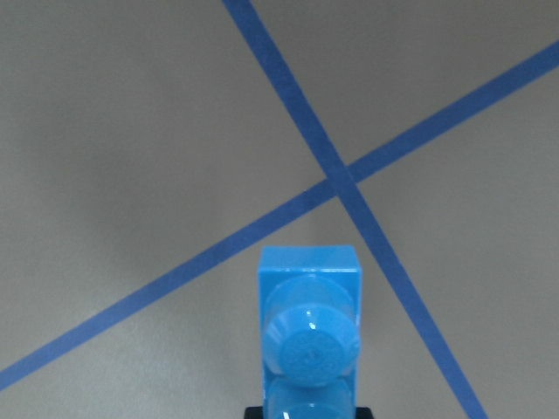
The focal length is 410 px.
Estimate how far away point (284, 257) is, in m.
0.145
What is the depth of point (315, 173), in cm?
19.5
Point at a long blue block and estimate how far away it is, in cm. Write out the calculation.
Location: (309, 336)
Edges: (260, 332), (360, 332)
Apparent size = 360 - 260 = 100 px
True size ≈ 3.1 cm
Distance from the camera = focal length × true size / apparent size = 410 × 3.1 / 100 = 12.7 cm
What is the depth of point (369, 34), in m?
0.177
